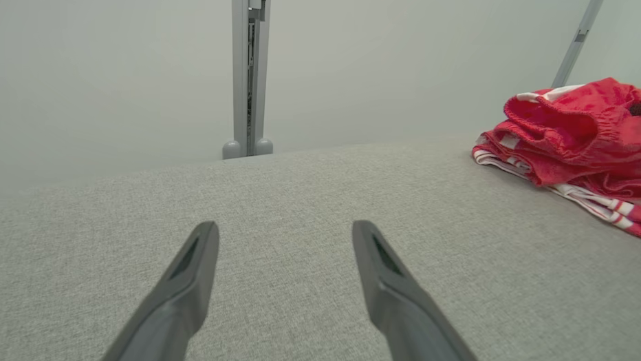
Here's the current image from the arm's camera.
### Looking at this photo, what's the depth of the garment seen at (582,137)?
Approximately 33.6 centimeters

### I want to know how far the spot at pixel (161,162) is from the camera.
Approximately 66.3 centimeters

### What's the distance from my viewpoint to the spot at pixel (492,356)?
Approximately 18.3 centimeters

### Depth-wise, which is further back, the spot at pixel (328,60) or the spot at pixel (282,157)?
The spot at pixel (328,60)

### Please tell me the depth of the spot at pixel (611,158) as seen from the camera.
Approximately 33.0 centimeters

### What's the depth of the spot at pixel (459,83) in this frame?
Approximately 95.2 centimeters

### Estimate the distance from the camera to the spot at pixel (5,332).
Approximately 15.3 centimeters

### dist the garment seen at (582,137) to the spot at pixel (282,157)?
Approximately 29.7 centimeters

